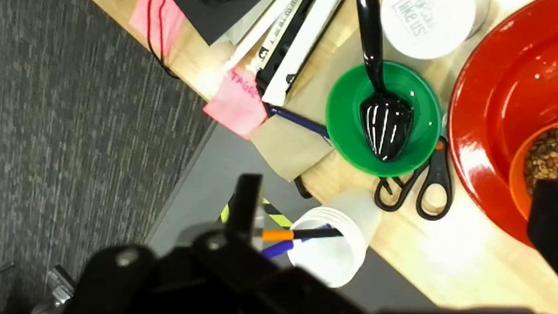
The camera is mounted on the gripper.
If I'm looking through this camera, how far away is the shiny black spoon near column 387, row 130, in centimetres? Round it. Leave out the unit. 49
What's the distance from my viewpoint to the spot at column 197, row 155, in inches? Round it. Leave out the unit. 76
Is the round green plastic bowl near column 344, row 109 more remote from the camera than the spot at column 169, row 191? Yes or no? no
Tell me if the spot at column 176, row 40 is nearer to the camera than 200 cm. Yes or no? yes
